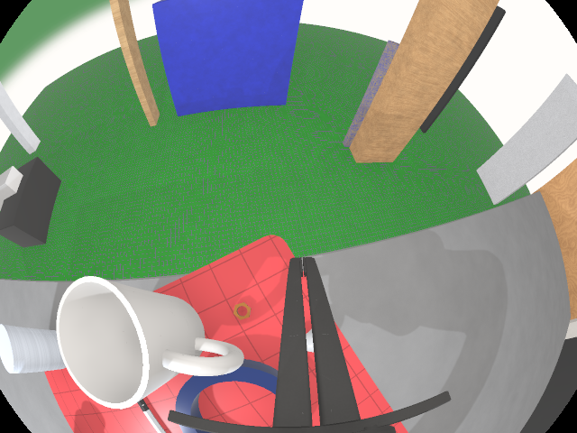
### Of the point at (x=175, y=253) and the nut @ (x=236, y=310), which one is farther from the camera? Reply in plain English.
Of the pair the nut @ (x=236, y=310) and the point at (x=175, y=253), the one farther out is the point at (x=175, y=253).

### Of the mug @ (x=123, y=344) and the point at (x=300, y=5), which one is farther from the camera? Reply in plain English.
Of the pair the point at (x=300, y=5) and the mug @ (x=123, y=344), the one farther out is the point at (x=300, y=5).

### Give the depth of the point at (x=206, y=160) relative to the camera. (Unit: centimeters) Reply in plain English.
The point at (x=206, y=160) sits 110.9 centimeters from the camera.

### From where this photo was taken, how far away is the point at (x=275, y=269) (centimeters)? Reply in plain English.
The point at (x=275, y=269) has a depth from the camera of 17.6 centimeters.

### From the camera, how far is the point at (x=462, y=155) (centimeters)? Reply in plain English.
From the lens, the point at (x=462, y=155) is about 157.5 centimeters away.

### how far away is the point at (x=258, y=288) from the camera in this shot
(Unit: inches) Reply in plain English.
The point at (x=258, y=288) is at a depth of 6.6 inches.

